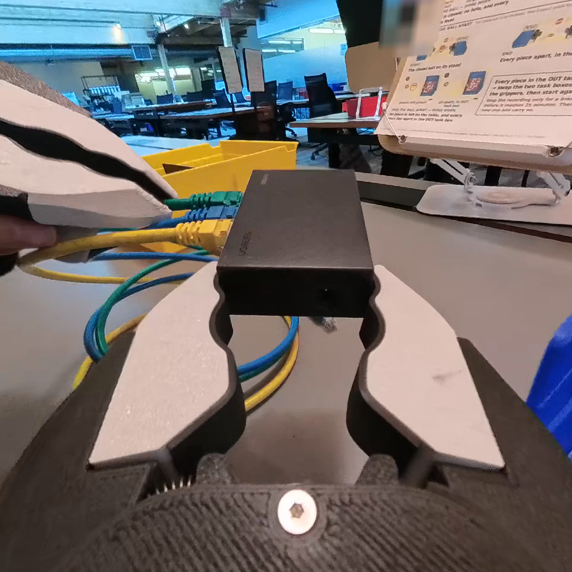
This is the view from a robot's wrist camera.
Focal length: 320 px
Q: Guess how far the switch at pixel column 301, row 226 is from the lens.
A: 4.8 inches
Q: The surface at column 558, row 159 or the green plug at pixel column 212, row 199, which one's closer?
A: the green plug at pixel column 212, row 199
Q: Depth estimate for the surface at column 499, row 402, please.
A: 2.8 inches
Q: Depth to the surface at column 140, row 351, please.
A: 3.4 inches
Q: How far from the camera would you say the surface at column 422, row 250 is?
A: 15.2 inches
